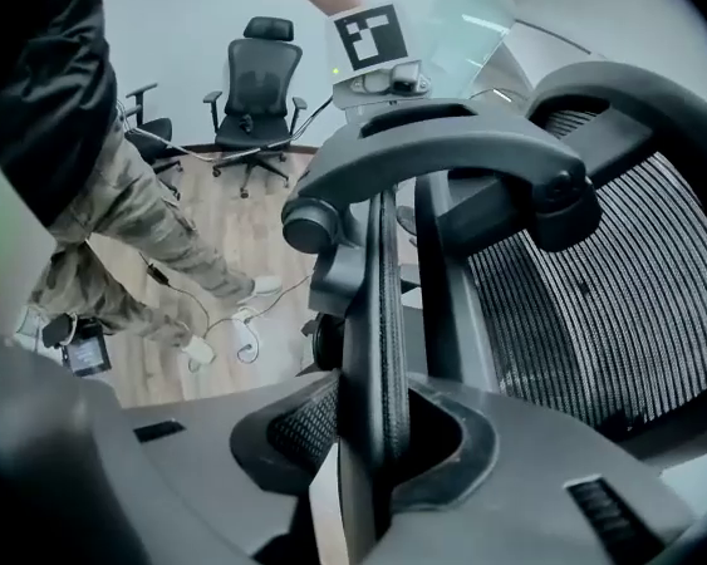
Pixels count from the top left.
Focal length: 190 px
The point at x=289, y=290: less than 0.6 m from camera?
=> no
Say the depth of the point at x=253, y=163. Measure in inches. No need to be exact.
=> approximately 49 in
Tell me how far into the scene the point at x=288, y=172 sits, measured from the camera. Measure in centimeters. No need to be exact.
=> approximately 153 cm
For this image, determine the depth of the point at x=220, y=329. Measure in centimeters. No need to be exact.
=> approximately 88 cm
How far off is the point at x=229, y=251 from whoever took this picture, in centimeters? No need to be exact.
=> approximately 106 cm
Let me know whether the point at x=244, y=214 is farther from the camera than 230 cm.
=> no
